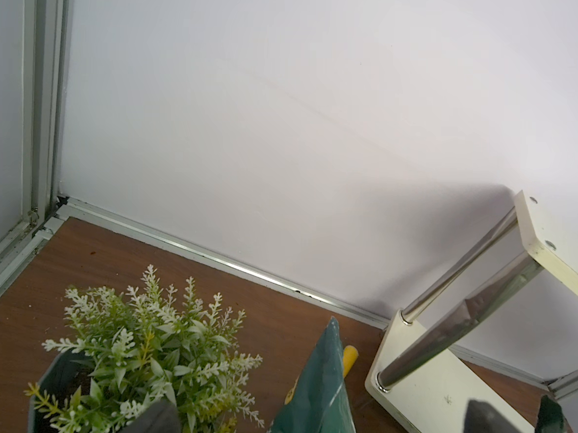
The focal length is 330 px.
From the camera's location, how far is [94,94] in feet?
1.418

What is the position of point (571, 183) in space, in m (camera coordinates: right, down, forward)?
(0.412, -0.045, 0.446)

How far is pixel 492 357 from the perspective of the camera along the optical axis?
27.60 inches

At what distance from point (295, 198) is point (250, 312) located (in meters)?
0.182

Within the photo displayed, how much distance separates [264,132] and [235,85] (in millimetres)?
67

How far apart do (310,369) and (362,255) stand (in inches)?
14.38

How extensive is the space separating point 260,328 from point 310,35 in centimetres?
38.6

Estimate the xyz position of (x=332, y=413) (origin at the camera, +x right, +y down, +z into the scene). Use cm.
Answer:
(2.4, 9.7, 17.4)

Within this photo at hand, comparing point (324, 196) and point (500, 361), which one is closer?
point (324, 196)

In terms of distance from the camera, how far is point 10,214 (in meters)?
0.464

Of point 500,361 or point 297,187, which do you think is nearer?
point 297,187

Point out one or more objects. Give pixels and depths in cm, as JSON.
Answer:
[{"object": "small potted plant", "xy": [146, 348], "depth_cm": 23.2}]

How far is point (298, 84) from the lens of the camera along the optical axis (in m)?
0.401

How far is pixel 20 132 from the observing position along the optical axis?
1.371ft

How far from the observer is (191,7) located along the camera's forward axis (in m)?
0.364

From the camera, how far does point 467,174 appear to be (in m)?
0.451

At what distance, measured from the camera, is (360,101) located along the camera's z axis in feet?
1.333

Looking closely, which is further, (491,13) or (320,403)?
(491,13)
